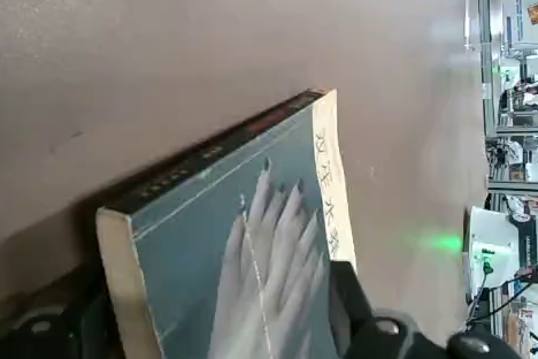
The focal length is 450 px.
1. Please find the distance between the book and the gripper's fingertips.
0.5 inches
